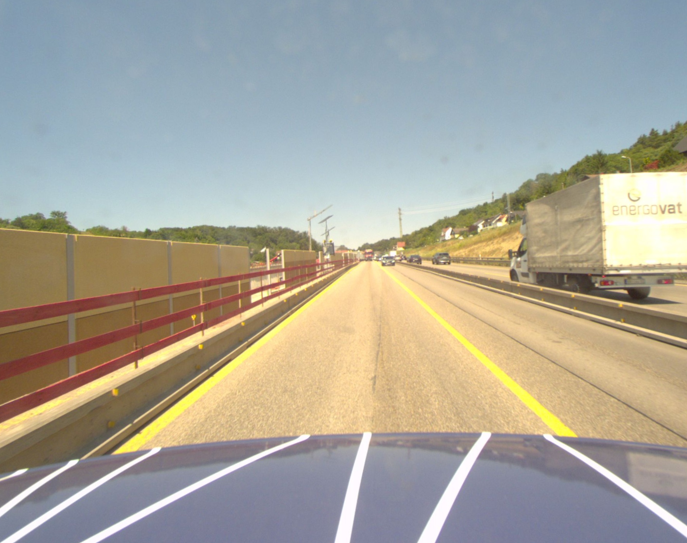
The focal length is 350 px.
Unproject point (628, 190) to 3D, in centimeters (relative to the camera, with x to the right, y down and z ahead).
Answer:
(636, -180, 730)

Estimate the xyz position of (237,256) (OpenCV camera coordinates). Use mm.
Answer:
(-6717, -1035, 23398)

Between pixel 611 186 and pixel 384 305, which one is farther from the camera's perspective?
pixel 384 305

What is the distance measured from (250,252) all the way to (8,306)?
16828 mm

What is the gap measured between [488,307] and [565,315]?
7.86 feet

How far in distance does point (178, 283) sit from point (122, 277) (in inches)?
139

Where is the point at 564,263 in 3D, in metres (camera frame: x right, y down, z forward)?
(6.56, -0.25, 9.91)

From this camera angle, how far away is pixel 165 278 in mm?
15397

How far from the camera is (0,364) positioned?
29.0 feet

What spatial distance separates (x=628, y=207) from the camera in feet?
23.9

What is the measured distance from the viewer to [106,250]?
39.8 feet

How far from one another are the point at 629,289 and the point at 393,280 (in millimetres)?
14031

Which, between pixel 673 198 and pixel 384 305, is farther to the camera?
pixel 384 305

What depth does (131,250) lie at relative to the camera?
13.4 metres

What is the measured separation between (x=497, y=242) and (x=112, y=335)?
5207cm

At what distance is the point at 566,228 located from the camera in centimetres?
980

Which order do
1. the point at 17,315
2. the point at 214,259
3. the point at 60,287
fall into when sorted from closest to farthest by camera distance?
the point at 17,315
the point at 60,287
the point at 214,259

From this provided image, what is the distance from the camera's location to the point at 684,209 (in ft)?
23.7

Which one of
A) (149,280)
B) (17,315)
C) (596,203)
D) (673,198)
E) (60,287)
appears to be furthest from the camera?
(149,280)

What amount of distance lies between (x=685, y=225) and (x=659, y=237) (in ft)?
2.20

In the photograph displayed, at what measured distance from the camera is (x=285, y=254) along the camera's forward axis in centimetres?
3572

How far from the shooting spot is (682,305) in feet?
8.34

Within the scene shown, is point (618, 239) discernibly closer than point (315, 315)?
Yes
